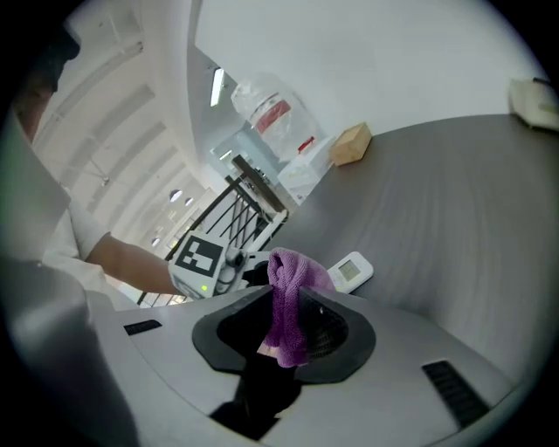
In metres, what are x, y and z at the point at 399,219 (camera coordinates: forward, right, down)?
(0.189, 0.205, -0.002)

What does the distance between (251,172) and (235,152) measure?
2697 mm

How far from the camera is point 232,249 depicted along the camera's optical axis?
0.182 m

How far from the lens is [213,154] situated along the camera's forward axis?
3470mm

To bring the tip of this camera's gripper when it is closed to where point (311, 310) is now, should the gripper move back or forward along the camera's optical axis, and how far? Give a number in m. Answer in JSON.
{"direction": "back", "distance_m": 0.022}

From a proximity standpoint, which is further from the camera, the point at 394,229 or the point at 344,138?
the point at 344,138

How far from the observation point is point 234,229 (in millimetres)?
2192

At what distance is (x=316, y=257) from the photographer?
26.2 centimetres

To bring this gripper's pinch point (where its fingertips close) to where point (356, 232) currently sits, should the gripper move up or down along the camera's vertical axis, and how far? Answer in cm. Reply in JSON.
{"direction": "up", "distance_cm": 2.9}

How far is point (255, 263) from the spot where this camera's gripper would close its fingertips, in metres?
0.107

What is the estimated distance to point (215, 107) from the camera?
7.956 ft

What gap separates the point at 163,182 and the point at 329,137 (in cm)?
580.1

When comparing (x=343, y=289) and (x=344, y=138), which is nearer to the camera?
(x=343, y=289)

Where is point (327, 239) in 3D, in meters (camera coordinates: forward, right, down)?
(0.277, 0.095, 0.042)

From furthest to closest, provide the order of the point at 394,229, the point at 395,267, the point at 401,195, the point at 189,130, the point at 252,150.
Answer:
the point at 252,150
the point at 189,130
the point at 401,195
the point at 394,229
the point at 395,267

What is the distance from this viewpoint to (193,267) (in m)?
0.133

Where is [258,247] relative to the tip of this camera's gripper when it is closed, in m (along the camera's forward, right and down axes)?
(1.875, -0.396, 0.365)

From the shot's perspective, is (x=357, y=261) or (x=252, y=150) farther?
(x=252, y=150)

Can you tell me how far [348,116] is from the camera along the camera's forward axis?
477 millimetres

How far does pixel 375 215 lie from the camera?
0.233 meters

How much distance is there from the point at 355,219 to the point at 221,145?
464.7 cm

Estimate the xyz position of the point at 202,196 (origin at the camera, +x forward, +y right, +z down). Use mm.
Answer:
(4817, -3353, -970)

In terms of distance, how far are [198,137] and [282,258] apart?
9.793ft

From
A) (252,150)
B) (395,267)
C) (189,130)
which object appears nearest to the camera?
(395,267)

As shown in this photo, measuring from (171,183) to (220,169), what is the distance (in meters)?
2.388

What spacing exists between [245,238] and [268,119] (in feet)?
6.517

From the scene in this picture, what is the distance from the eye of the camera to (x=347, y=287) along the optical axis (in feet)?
0.534
